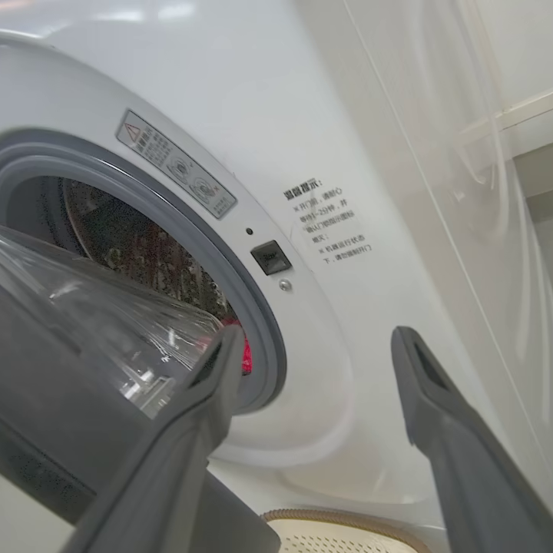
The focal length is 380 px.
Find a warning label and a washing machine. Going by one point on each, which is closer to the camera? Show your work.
Warning label: at (140, 135), depth ≈ 22.8 cm
Washing machine: at (242, 127), depth ≈ 17.8 cm
Compare the depths: 17.8 < 22.8
Answer: washing machine
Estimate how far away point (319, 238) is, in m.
0.20
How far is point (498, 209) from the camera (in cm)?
37.4
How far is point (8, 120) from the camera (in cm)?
26.5
